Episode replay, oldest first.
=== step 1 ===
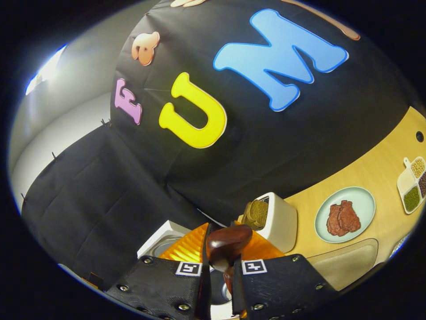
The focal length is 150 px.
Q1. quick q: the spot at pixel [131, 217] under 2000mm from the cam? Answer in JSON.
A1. {"estimate": true}

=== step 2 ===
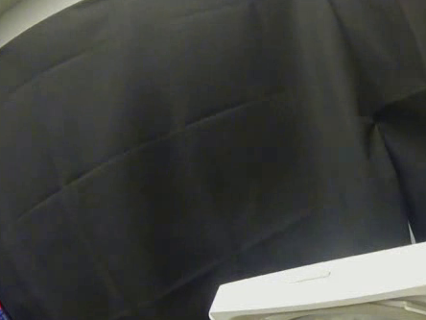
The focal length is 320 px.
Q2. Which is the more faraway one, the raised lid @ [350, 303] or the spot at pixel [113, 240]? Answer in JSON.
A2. {"estimate": "spot at pixel [113, 240]"}

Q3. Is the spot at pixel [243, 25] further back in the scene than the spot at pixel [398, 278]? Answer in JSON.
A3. {"estimate": true}

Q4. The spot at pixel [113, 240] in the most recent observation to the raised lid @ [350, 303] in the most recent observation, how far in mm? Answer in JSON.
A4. {"estimate_mm": 732}

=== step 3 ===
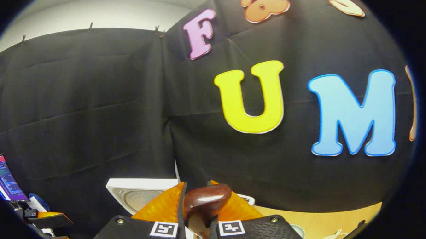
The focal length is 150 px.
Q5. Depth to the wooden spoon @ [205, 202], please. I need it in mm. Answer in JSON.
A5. {"estimate_mm": 78}

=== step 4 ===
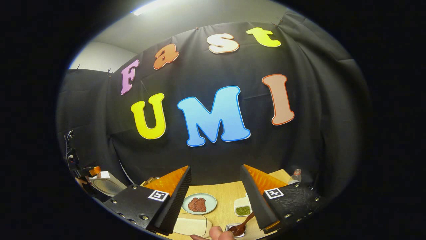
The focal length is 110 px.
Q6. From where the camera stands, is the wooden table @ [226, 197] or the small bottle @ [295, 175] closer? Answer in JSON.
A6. {"estimate": "small bottle"}

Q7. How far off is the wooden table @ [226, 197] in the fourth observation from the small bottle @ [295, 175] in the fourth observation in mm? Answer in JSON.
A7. {"estimate_mm": 385}

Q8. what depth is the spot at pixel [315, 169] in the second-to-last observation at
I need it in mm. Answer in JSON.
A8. {"estimate_mm": 400}

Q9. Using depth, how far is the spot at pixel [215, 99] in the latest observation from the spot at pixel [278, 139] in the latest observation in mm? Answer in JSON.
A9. {"estimate_mm": 409}

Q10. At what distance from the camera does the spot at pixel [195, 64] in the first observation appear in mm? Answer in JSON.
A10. {"estimate_mm": 374}

